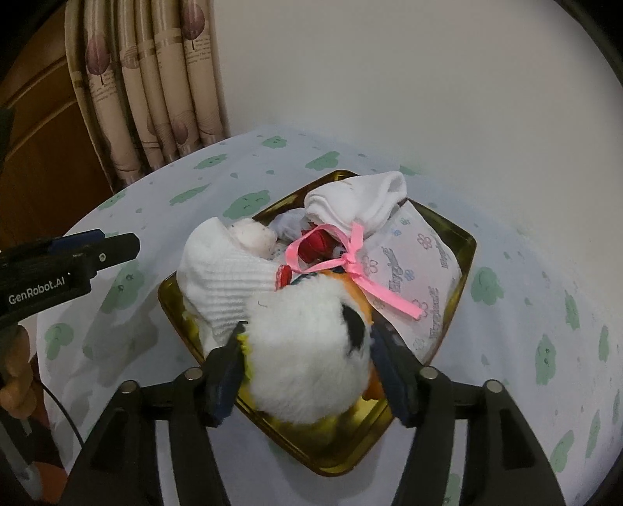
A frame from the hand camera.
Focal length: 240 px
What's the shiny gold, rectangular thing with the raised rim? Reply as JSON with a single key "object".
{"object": "tray"}

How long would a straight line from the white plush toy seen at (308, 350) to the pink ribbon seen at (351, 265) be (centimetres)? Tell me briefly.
6.4 cm

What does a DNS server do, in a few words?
Translates domain names to IP addresses

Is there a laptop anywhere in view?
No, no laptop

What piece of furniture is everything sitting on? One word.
Table

